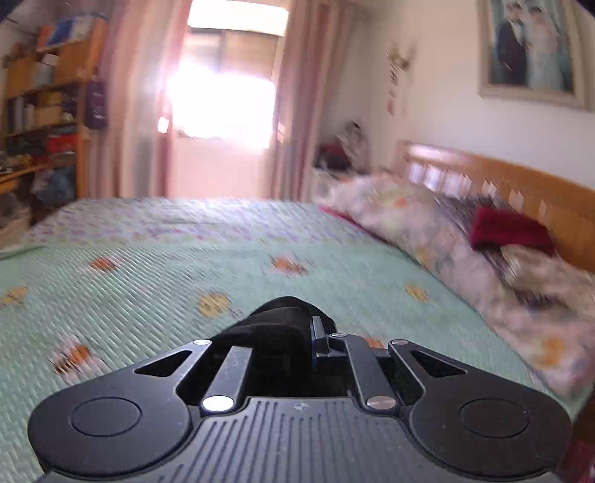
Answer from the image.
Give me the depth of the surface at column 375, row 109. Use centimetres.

About 213.2 centimetres.

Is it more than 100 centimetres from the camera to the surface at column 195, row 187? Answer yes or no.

Yes.

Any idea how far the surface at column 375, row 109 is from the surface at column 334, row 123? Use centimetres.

About 42.7 centimetres.

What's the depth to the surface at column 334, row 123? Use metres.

About 2.384 metres.

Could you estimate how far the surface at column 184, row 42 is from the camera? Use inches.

About 66.3 inches.

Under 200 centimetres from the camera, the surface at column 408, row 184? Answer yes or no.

Yes.

